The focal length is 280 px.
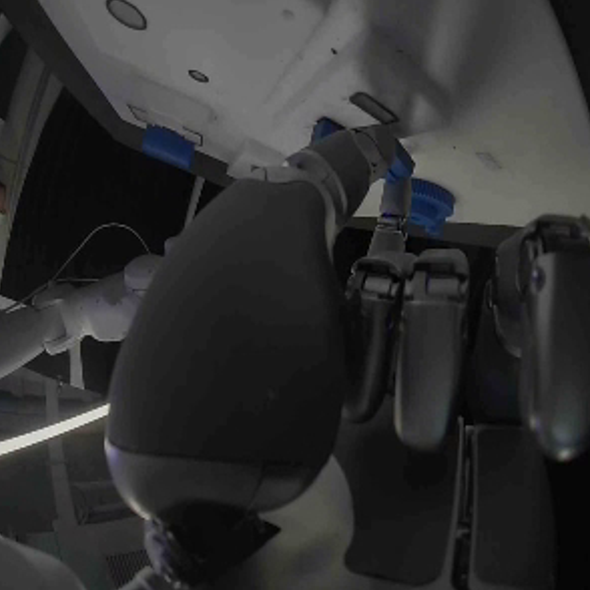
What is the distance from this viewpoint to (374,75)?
0.277 ft

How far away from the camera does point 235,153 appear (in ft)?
0.979

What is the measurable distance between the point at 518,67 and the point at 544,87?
0.014 m

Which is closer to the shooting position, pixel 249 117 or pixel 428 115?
pixel 428 115

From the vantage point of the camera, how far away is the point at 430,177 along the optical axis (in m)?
0.175

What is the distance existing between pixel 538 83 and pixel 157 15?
15.6 cm

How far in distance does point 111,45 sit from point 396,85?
0.534 ft

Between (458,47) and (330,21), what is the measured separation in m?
0.048

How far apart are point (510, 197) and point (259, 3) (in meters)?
0.187

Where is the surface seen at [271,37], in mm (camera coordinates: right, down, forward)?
(-10, -77, 82)

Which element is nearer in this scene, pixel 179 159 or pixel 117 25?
pixel 117 25

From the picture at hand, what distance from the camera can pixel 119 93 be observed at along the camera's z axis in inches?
8.35

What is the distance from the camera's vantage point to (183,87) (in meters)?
0.167

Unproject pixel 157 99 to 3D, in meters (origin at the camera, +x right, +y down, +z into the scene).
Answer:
(-0.112, -0.117, 0.174)

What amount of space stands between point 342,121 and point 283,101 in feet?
0.139

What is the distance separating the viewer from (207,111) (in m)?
0.190

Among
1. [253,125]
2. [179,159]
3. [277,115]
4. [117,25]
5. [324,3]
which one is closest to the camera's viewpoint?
[324,3]

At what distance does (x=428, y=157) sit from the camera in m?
0.148

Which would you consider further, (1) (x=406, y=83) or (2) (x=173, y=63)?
(2) (x=173, y=63)

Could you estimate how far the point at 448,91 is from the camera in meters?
0.086

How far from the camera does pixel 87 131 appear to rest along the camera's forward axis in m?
0.986

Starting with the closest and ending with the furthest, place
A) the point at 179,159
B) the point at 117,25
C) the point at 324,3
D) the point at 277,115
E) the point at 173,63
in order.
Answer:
the point at 324,3 < the point at 117,25 < the point at 173,63 < the point at 277,115 < the point at 179,159

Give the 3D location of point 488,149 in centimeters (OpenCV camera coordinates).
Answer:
(10.3, -5.8, 11.0)
